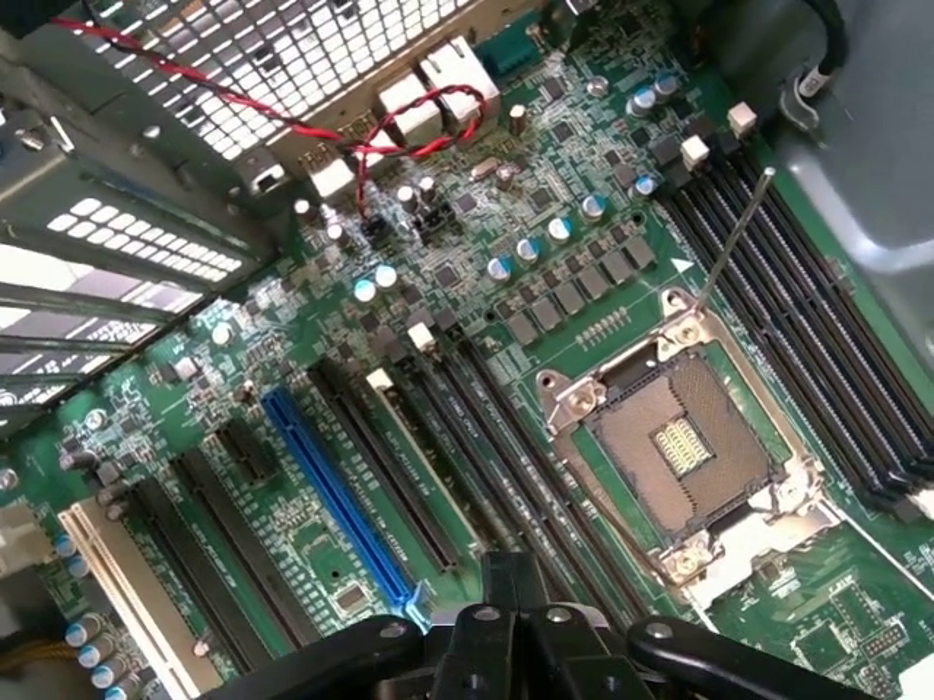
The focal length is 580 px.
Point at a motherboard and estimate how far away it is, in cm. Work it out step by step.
Position in the image: (498, 365)
Opposite edges: (143, 350), (908, 350)
Size in the image = 908 - 143 = 765 px
Actual size ≈ 28.9 cm
Distance from the camera = focal length * actual size / size in the image = 580 * 28.9 / 765 = 21.9 cm
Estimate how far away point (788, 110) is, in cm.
19.7
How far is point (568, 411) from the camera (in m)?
0.210
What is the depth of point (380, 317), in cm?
21.7
